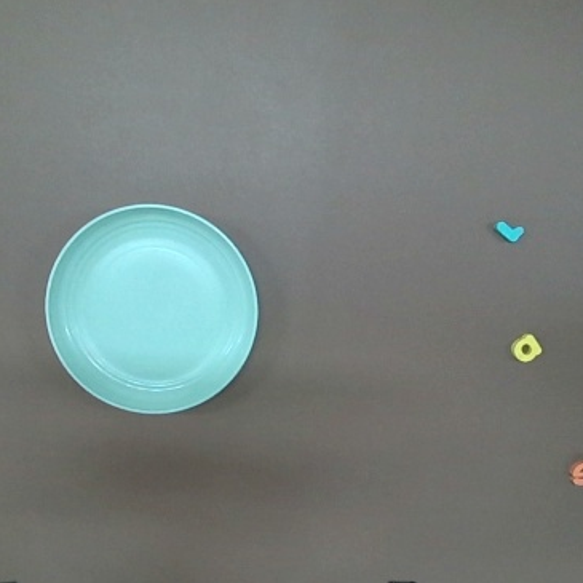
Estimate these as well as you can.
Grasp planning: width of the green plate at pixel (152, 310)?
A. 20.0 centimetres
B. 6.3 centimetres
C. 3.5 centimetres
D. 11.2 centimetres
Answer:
A
